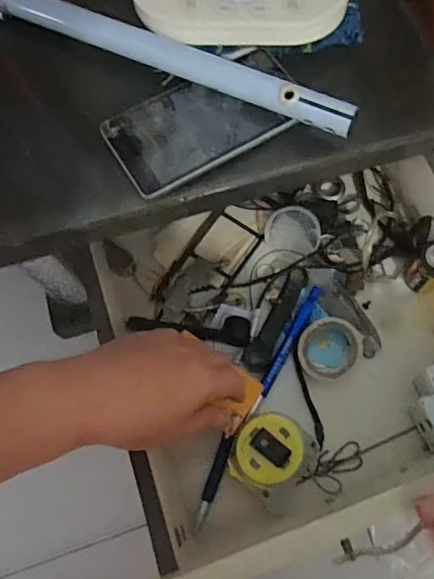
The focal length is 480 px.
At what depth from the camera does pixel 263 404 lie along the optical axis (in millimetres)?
421

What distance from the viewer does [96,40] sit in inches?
14.84

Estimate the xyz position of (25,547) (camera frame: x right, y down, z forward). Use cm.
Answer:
(-22.5, 31.0, 58.9)

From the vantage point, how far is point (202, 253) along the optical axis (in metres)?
0.472

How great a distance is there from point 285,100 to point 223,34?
0.071 meters

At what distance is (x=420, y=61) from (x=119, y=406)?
1.160 ft

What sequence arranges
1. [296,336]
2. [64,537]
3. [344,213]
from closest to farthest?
1. [296,336]
2. [344,213]
3. [64,537]

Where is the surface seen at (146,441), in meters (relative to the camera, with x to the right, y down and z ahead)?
(-0.042, 0.095, 0.301)

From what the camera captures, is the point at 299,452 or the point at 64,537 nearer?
the point at 299,452

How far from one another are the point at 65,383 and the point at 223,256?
0.226 meters

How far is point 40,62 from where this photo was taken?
23.07 inches

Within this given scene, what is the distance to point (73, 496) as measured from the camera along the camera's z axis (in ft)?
2.054

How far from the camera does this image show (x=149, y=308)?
0.478 meters

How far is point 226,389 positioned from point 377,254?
22.9 cm

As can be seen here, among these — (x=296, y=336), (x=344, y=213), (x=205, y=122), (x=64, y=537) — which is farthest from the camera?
(x=64, y=537)

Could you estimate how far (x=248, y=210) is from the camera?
493 millimetres

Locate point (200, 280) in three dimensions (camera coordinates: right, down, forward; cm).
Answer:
(-1.4, -0.8, 46.5)

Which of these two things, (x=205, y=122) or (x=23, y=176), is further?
(x=23, y=176)

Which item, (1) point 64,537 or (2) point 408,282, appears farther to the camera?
(1) point 64,537

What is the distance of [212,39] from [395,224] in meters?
0.248

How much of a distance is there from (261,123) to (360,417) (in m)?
0.262

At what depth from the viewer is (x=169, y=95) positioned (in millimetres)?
370

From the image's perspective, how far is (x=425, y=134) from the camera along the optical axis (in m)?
0.361
